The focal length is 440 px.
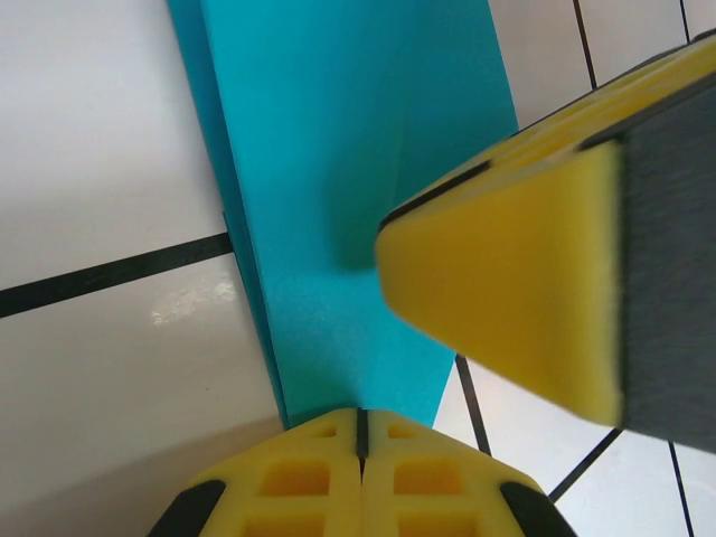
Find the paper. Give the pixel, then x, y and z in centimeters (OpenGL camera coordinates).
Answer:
[358,168], at (0.1, 2.3, -9.8)

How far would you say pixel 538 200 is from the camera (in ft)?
0.168

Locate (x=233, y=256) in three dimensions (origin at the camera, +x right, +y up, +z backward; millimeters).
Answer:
(-23, 3, -85)

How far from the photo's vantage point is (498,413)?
0.403 ft

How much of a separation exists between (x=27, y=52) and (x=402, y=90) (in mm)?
74

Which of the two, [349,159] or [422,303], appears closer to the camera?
[422,303]

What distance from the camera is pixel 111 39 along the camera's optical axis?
75mm

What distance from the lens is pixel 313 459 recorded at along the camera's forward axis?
0.071m

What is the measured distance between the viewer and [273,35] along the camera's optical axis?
88 mm

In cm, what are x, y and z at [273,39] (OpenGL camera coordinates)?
(-1.7, 4.6, -8.8)

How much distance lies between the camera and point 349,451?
7.3cm

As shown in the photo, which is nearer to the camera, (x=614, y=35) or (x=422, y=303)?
(x=422, y=303)

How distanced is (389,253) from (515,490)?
0.039 m

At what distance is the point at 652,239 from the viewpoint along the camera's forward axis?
47mm

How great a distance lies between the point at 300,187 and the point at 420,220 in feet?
0.111

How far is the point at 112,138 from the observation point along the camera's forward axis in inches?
2.92

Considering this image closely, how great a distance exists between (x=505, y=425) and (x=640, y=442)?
0.080 meters

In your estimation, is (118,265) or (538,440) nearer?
(118,265)
